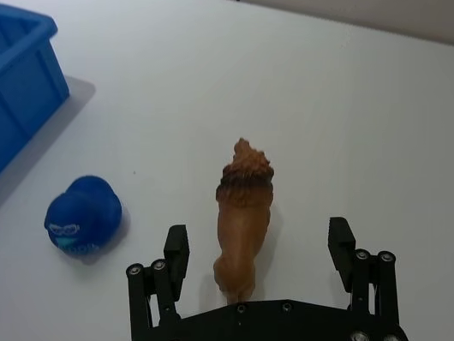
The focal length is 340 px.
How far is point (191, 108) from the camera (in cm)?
31.2
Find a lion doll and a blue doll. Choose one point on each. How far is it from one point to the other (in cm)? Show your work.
Lion doll: pixel (243, 217), depth ≈ 18.2 cm
Blue doll: pixel (83, 215), depth ≈ 19.3 cm
Offset in the image plane ≈ 9.2 cm
Depth offset = 19.3 − 18.2 = 1.1 cm
Straight-line distance = √(offset in the image plane² + depth offset²) = √(9.2² + 1.1²) = 9.3 cm
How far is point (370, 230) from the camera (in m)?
0.24
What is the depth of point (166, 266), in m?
0.15
